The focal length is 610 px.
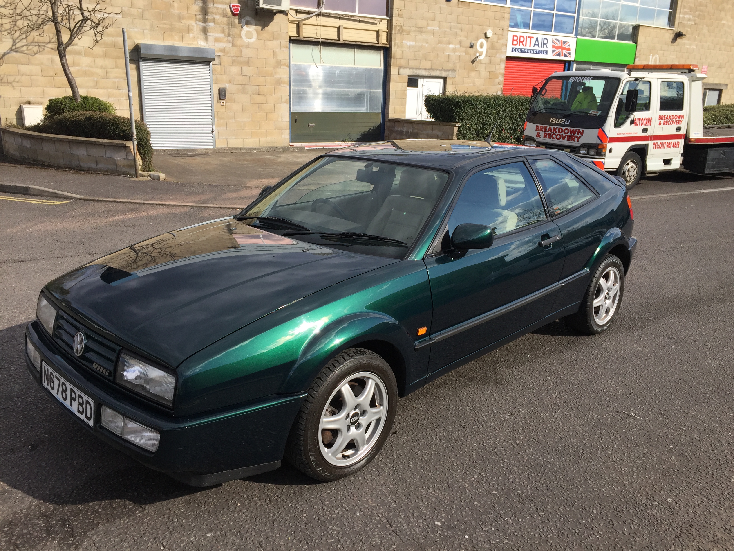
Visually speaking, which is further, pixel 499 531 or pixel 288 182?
pixel 288 182

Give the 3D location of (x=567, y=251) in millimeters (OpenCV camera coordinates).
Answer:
(1439, -175, 4375)

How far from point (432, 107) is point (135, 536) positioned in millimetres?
17533

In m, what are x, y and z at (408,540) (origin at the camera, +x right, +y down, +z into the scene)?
(0.18, 1.16, 2.67)

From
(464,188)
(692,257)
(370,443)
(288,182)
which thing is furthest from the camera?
(692,257)

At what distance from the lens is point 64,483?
2.90 meters

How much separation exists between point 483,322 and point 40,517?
8.30 ft

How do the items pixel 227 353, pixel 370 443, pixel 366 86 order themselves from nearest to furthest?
1. pixel 227 353
2. pixel 370 443
3. pixel 366 86

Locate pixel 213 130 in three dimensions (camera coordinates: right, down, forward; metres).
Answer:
(-4.52, -4.25, 17.88)

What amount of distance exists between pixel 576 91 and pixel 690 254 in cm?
598

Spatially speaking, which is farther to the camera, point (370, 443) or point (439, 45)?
point (439, 45)

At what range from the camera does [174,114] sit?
56.4ft

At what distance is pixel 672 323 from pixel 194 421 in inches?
175

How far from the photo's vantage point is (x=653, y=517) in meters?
2.87

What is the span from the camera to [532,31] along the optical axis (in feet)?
80.2

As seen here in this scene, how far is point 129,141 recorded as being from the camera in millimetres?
11945

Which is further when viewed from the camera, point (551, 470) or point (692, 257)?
point (692, 257)

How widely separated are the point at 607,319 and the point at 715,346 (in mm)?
849

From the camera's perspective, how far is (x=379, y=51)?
20656 millimetres

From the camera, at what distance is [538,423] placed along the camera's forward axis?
12.2ft

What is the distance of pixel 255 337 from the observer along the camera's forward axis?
2.64 m

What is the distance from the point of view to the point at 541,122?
12.9 metres

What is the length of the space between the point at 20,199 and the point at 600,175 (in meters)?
9.13
